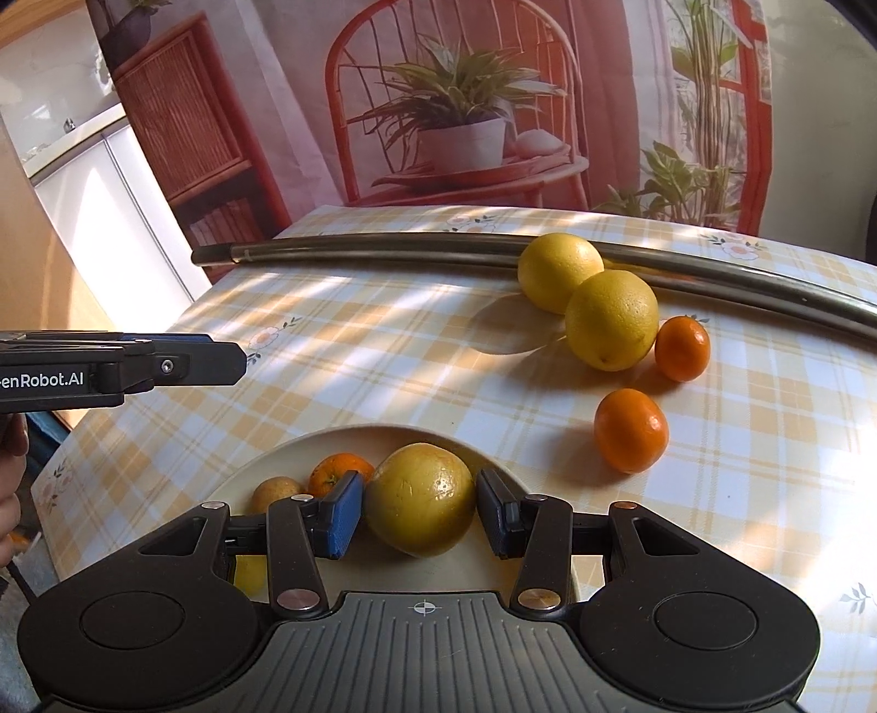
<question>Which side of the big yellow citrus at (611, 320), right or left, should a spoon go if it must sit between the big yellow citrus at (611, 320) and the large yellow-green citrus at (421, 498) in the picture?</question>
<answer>Left</answer>
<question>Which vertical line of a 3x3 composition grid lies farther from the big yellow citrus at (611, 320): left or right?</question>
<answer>Left</answer>
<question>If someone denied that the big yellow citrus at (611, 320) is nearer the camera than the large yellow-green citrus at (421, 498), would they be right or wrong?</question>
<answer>Right</answer>
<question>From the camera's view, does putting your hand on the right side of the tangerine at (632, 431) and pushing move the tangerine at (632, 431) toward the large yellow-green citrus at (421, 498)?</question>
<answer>Yes</answer>
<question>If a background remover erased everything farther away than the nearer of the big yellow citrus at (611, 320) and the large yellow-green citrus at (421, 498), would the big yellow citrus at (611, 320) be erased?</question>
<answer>Yes</answer>
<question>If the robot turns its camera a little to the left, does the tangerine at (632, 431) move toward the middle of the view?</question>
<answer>No</answer>
